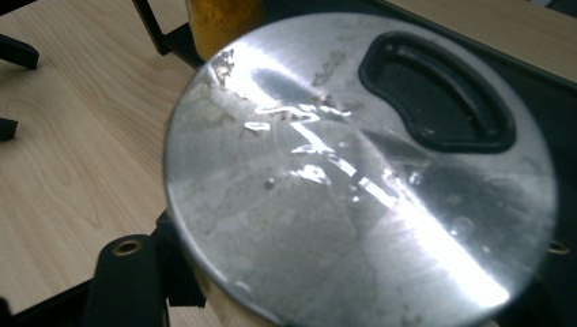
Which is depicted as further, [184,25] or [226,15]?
[184,25]

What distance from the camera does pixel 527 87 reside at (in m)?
0.28

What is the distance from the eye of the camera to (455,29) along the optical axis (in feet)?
1.14

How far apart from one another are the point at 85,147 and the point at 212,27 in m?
0.16

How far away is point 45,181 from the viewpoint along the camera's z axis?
0.831 feet

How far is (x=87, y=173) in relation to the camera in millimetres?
257

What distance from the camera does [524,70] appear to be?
0.29m

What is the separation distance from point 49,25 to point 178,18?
6.43 inches

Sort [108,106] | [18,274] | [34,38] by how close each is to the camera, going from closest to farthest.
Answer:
[18,274] < [108,106] < [34,38]

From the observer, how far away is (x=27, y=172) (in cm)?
25.8

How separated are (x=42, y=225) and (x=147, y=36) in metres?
0.24

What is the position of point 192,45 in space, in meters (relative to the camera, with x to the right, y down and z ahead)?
(-0.104, -0.128, 0.321)

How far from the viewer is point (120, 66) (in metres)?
0.33

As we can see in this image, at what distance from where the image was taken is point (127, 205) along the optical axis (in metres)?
0.24

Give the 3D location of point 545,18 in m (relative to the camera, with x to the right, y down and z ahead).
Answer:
(0.309, -0.175, 0.355)

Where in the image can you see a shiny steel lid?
(354, 169)

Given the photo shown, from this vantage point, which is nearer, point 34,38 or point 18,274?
point 18,274

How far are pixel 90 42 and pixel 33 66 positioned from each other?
0.209 feet
